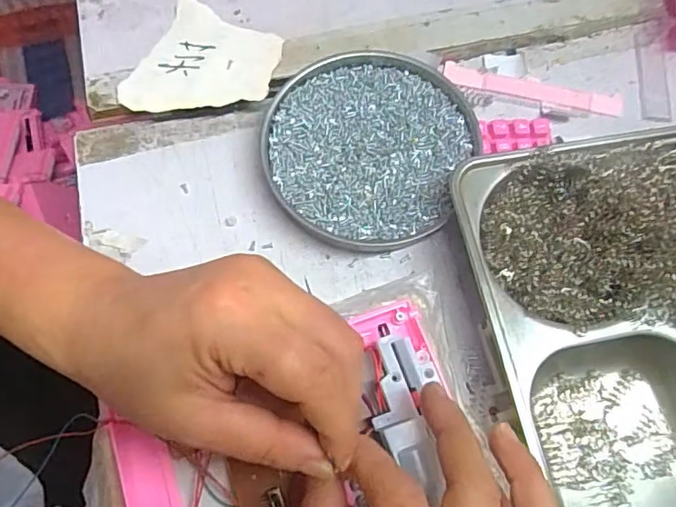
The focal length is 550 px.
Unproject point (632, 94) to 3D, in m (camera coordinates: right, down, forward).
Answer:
(0.209, -0.113, 0.393)

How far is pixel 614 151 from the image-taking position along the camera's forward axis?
31.6cm

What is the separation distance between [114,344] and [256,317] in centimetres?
5.8

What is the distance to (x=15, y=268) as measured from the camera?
0.24m

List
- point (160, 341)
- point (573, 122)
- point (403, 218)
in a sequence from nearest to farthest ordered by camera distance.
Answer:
point (160, 341) < point (403, 218) < point (573, 122)

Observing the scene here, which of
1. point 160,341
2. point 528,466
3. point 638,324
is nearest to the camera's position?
point 160,341

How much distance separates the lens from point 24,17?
3.810ft

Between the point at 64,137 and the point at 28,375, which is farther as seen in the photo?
the point at 64,137

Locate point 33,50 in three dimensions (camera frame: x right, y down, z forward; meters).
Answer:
(-0.666, -0.443, 1.209)

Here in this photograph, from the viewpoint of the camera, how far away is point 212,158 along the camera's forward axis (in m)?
0.37

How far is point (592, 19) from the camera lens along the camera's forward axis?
0.40m

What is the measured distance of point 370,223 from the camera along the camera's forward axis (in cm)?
34.5

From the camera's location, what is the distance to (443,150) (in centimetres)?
35.7

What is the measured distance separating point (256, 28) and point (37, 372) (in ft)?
1.16

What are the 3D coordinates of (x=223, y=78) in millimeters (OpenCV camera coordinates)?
(-77, -117, 371)

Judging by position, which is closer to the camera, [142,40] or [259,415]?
[259,415]

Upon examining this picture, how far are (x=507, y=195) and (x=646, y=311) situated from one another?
9.5 centimetres

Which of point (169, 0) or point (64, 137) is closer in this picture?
point (169, 0)

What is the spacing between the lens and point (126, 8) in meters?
0.39

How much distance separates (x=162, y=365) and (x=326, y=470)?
73 millimetres

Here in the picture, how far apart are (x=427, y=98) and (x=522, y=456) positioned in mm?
233

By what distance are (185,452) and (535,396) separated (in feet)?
0.62

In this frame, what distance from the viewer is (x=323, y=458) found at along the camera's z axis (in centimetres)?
21.0
